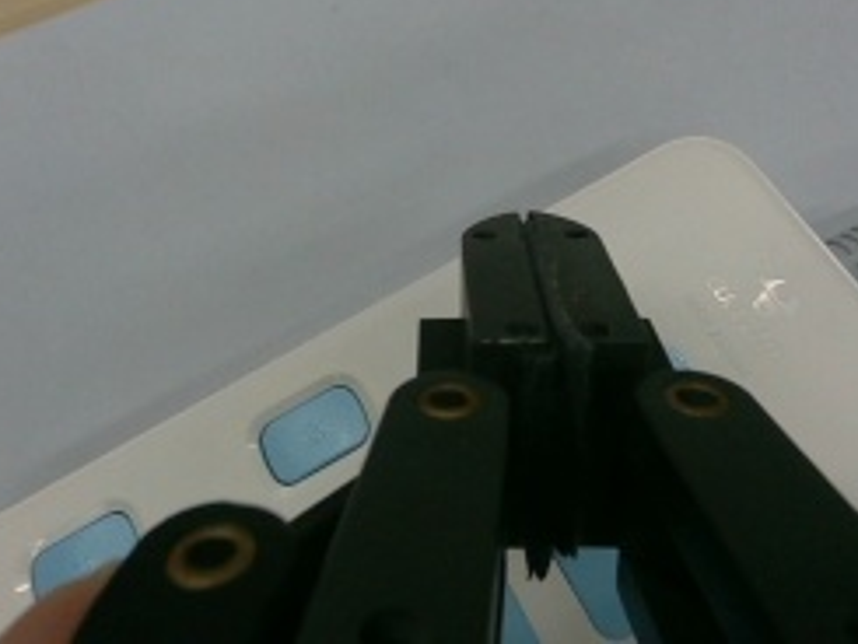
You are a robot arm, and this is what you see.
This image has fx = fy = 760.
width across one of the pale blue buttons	1.1 cm
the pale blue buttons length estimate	1.8 cm
